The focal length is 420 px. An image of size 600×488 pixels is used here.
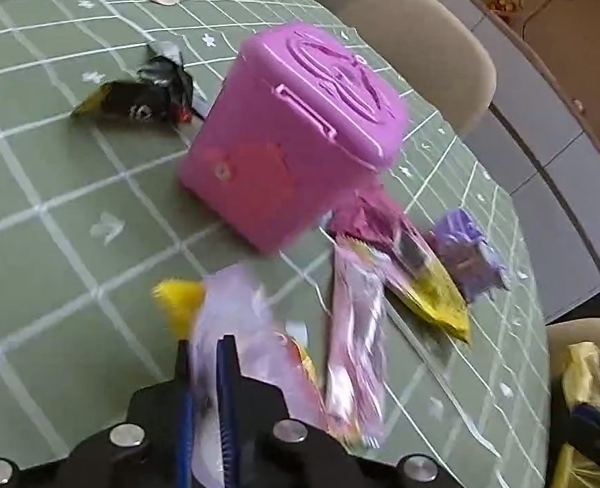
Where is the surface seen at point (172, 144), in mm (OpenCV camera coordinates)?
(-71, -57, 227)

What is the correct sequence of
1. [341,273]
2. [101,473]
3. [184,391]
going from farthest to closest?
[341,273] → [184,391] → [101,473]

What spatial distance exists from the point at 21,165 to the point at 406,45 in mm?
931

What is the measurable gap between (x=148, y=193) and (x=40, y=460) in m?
0.136

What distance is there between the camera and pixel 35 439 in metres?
0.112

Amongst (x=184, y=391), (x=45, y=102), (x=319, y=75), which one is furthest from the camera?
(x=45, y=102)

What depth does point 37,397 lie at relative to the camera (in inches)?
4.73

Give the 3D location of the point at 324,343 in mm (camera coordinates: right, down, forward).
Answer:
(14, 52, 217)

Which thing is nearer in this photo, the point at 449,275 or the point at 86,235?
the point at 86,235

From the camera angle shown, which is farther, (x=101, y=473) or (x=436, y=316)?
(x=436, y=316)

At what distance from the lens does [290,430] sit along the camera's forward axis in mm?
79

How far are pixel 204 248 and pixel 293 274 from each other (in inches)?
2.10

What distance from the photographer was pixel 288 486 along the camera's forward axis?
0.227 ft

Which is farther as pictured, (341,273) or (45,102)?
(341,273)

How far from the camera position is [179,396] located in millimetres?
89

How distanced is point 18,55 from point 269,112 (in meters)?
0.167

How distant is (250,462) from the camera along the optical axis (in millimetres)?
73

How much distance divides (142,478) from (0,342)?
9.8cm

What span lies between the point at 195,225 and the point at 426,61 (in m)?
0.872

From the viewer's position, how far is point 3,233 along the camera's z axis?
0.463 feet

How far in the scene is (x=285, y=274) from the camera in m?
0.225

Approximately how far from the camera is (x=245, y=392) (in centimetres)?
9.4

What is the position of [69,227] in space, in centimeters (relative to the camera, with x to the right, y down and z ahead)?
(-9.9, -0.8, 16.3)
